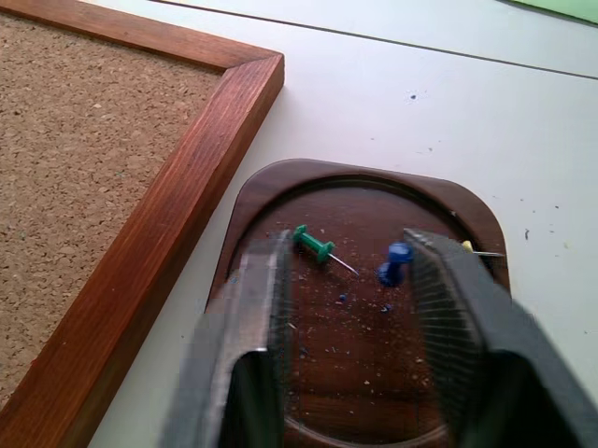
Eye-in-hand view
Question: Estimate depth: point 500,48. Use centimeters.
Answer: Close to 18.6 cm.

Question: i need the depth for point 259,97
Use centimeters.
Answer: Depth: 14.6 cm.

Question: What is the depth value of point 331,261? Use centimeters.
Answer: 11.9 cm from the camera.

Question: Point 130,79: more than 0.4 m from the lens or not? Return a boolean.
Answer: false

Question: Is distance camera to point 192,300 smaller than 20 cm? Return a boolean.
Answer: true

